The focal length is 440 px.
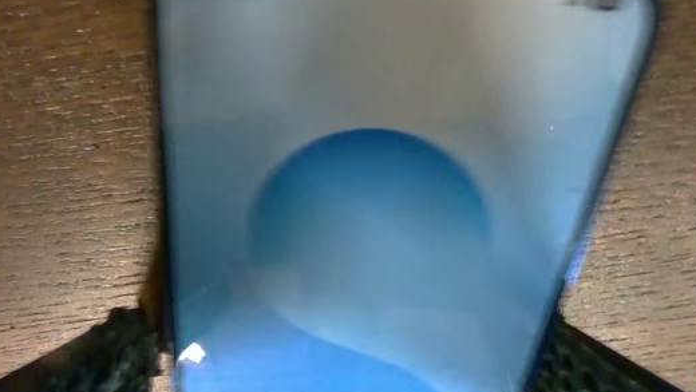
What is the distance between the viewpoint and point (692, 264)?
0.090m

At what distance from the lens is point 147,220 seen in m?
0.089

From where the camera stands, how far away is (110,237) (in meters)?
0.090

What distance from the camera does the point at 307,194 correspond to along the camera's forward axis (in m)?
0.075

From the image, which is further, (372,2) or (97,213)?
(97,213)

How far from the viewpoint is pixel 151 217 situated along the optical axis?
0.290 ft

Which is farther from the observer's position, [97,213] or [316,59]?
[97,213]

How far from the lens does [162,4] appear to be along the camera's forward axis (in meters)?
0.067

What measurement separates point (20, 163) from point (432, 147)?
0.259 ft

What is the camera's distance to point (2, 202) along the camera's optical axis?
8.8 centimetres

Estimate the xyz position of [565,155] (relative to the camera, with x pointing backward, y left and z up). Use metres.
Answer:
(-0.074, -0.038, 0.007)

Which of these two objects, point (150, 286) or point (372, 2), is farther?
point (150, 286)

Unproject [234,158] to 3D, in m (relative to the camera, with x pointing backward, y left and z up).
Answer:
(-0.074, 0.019, 0.006)

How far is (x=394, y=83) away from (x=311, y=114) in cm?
1.4

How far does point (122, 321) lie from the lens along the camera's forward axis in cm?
8.7

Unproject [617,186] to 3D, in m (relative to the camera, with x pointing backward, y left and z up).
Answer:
(-0.084, -0.053, 0.002)

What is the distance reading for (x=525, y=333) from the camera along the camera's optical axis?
88mm

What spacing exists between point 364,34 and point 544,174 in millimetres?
39

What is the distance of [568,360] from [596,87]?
5.2 cm

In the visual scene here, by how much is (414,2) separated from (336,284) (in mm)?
50

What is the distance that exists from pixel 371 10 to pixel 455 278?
0.049 meters
